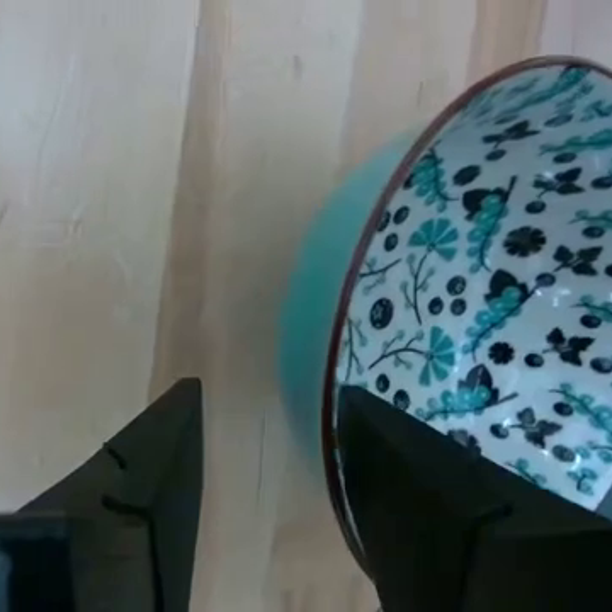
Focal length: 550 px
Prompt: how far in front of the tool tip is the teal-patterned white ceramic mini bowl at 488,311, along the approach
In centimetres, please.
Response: The teal-patterned white ceramic mini bowl at 488,311: 6cm.

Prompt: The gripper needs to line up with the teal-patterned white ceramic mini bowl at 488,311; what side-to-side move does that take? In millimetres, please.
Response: Best guess: 66mm to the right.

